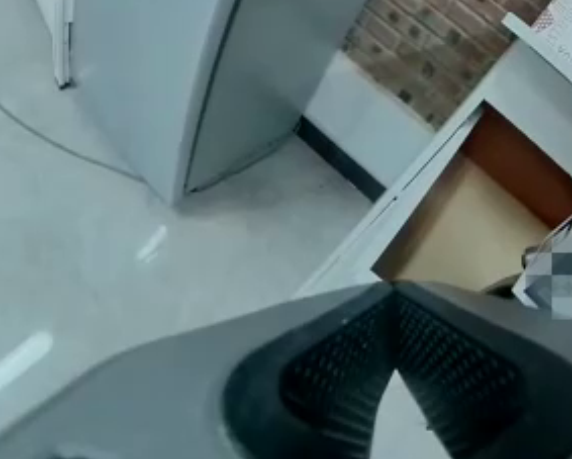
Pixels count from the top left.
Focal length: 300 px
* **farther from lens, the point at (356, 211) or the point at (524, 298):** The point at (356, 211).
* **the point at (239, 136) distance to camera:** 0.786 metres.
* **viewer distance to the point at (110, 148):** 0.828 metres.
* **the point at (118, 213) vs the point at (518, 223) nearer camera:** The point at (518, 223).
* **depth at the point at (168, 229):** 0.799 metres.
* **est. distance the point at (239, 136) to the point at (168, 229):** 0.289 metres.
